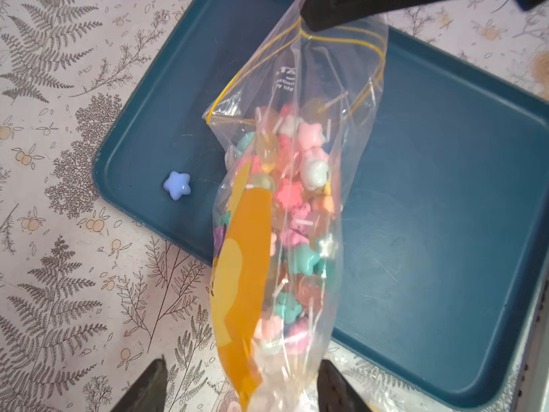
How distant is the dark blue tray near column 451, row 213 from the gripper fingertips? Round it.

23 cm

